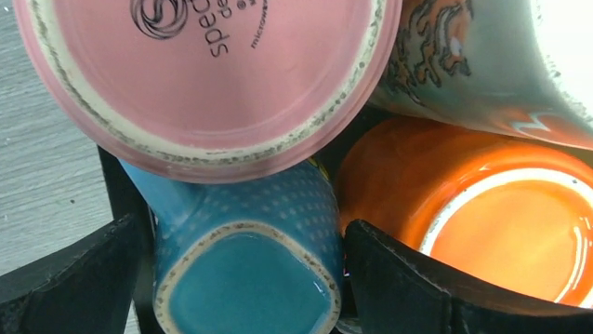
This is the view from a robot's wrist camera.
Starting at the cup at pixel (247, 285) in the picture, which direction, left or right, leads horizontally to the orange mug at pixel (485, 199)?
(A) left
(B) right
B

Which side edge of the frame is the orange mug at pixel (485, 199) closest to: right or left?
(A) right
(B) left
A

